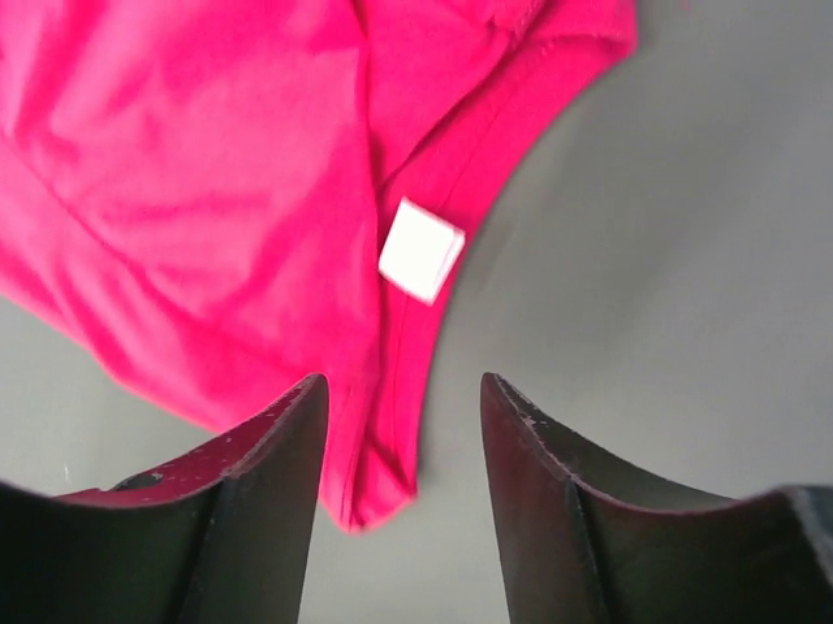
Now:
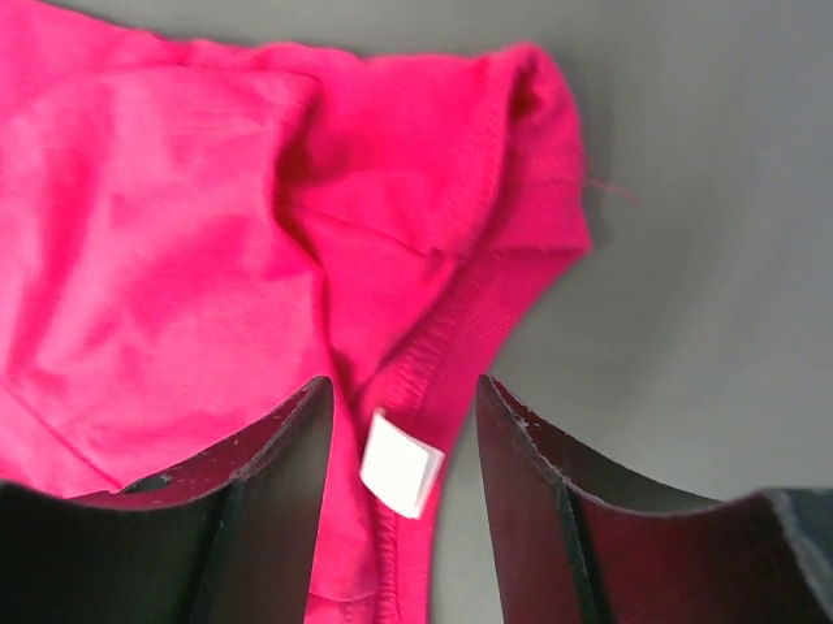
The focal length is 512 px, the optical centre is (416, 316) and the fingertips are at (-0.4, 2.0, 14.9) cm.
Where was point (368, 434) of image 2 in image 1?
[392, 224]
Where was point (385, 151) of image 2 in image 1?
out of view
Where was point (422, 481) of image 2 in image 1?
[442, 261]
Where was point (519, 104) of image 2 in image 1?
out of view
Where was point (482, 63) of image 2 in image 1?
out of view
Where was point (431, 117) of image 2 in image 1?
out of view
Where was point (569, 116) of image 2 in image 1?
out of view
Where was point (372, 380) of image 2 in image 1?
[404, 167]
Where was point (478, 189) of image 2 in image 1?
out of view
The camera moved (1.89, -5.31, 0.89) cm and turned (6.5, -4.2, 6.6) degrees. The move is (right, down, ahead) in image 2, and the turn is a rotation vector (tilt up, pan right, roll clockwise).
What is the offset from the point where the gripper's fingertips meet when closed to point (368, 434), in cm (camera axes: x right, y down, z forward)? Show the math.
Same point in image 1: (392, 224)
Lens distortion: small
Corrected for the turn = (392, 224) rotated by (-6.5, 4.2, -6.6) degrees = (423, 284)
Disparity in y = 284 - 434 = -150 px
Pixels from centre = 284 - 316 = -32 px
Depth = (focal length * move down - pixels from centre * move ahead) / disparity = (512 * (-5.31) - (-32) * 0.89) / (-150) = (-2718.72 - (-28.48)) / (-150) = -2690.24 / (-150) = 17.9 cm
Right of the camera = (x - centre x) * depth / focal length = (368 - 416) * 17.9 / 512 = -1.7 cm
Down from the camera = (y - centre y) * depth / focal length = (434 - 316) * 17.9 / 512 = 4.1 cm
From the fingertips = (right, down, depth) - fingertips = (-1.7, 4.1, 17.9) - (-0.4, 2.0, 14.9) = (-1.3, 2.1, 3.0) cm
If I closed now, would that point be between the fingertips? no
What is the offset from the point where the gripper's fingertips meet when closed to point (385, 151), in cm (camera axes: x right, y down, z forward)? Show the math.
Same point in image 1: out of view, so can't triangulate
Depth: about 15.1 cm
Right of the camera = (x - centre x) * depth / focal length = (385 - 416) * 15.1 / 512 = -0.9 cm
Down from the camera = (y - centre y) * depth / focal length = (151 - 316) * 15.1 / 512 = -4.9 cm
From the fingertips = (right, down, depth) - fingertips = (-0.9, -4.9, 15.1) - (-0.4, 2.0, 14.9) = (-0.5, -6.9, 0.2) cm
If I closed now, would that point be between the fingertips? no
